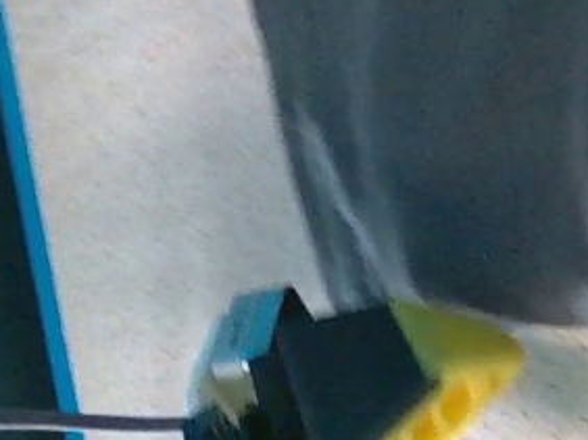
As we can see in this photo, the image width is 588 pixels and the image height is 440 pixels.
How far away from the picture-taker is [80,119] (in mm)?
650

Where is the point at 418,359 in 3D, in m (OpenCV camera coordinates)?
(0.032, 0.036, 0.208)

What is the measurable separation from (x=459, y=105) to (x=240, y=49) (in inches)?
8.24

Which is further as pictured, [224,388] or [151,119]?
[151,119]

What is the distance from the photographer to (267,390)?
0.229 meters

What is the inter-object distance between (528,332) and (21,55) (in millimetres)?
545

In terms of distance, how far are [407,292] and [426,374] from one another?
12.1cm

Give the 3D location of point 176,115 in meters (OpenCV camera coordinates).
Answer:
(-0.070, -0.064, 0.526)

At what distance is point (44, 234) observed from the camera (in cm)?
75.1

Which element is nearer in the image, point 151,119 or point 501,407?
point 501,407

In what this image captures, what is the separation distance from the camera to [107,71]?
597mm

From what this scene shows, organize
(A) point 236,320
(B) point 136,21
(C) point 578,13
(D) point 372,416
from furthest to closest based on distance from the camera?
(B) point 136,21, (A) point 236,320, (C) point 578,13, (D) point 372,416

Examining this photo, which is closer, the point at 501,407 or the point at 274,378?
the point at 274,378

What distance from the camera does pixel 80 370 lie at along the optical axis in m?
0.733

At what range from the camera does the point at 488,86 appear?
10.28 inches

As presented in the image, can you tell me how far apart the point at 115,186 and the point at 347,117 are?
313 mm

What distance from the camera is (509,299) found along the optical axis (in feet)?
0.871

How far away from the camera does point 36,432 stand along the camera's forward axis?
81.4cm

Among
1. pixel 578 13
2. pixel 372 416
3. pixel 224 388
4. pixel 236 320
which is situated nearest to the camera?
pixel 372 416

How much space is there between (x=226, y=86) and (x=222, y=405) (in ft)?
0.794

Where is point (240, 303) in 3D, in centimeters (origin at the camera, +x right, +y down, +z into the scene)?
(-1.9, 3.2, 31.9)

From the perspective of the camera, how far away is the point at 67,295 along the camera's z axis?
728 mm

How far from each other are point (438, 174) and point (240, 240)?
0.218 m
